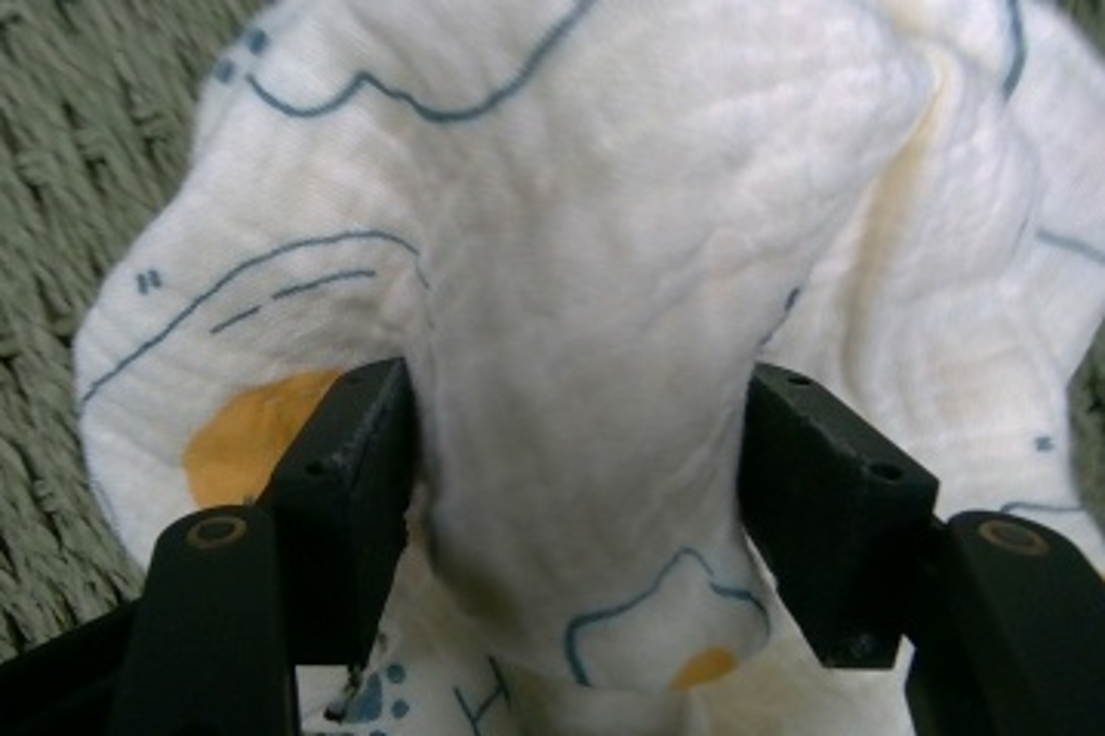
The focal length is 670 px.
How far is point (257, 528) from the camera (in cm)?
6.5
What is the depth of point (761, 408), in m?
0.087
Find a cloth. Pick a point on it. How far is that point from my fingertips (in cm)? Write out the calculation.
Where the fingertips would meet: pixel (568, 414), depth ≈ 11.4 cm
Cloth: pixel (924, 254), depth ≈ 8.7 cm
Ahead = object depth − fingertip depth = 8.7 − 11.4 = -2.7 cm
Right of the fingertips ≈ 4.5 cm
Down from the fingertips ≈ -2.3 cm
Distance = √(ahead² + right² + down²) = √((-2.7)² + 4.5² + (-2.3)²) = 5.7 cm
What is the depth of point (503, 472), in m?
0.085
